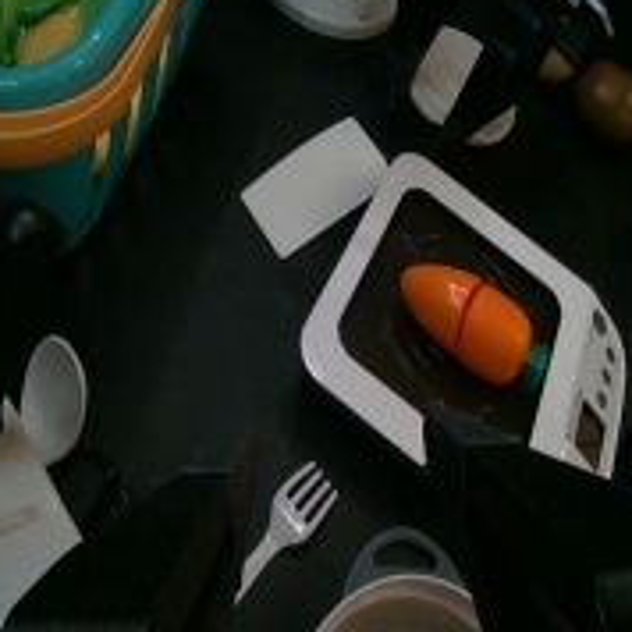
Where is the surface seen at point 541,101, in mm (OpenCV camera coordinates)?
(175, -125, 430)

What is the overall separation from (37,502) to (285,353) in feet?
0.51

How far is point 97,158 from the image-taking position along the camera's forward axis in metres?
0.26

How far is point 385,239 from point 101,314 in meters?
0.15

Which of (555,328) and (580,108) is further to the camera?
(580,108)

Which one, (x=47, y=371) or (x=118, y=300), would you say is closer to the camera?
(x=47, y=371)

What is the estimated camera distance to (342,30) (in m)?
0.41

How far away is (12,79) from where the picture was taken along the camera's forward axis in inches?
7.91

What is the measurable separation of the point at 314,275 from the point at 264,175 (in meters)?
0.06

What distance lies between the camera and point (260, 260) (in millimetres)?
317

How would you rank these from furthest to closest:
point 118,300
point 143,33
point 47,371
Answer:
point 118,300 > point 143,33 > point 47,371

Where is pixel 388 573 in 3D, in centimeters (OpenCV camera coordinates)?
(2.9, 7.7, 21.8)

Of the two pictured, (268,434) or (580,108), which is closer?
(268,434)

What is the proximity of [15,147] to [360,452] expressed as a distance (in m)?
0.18

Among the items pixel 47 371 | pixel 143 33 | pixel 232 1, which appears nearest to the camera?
pixel 47 371

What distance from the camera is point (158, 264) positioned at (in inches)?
11.93

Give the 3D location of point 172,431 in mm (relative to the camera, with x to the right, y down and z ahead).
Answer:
(-69, 42, 268)

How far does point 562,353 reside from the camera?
0.968 feet

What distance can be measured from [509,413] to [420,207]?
0.335 ft

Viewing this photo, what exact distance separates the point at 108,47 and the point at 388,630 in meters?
0.20

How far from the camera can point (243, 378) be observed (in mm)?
287

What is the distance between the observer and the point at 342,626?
0.683ft

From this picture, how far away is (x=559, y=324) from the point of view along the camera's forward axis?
0.996ft
